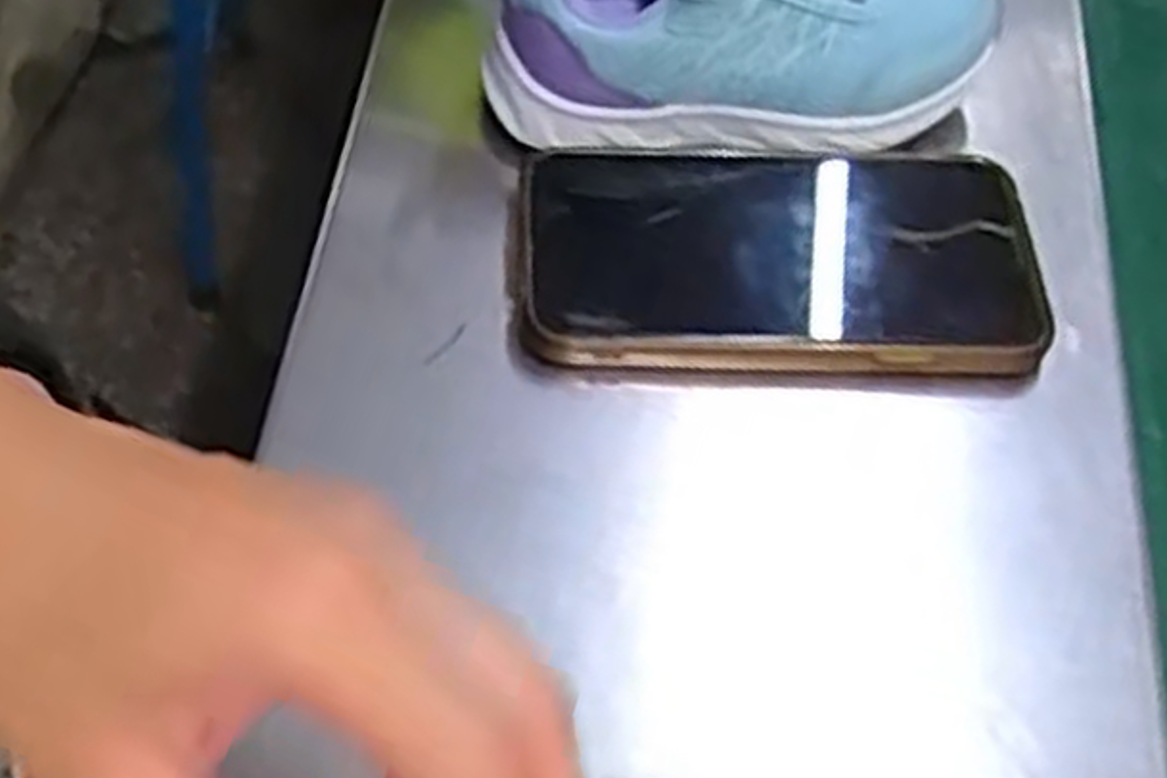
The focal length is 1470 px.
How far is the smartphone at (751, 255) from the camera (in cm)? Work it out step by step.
Edges: (513, 269), (1039, 269)
Real size parallel to the image plane: about 16.0 cm
Size in the image = 1039 - 513 = 526 px
Distance = focal length * real size / size in the image = 1470 * 16.0 / 526 = 44.7 cm
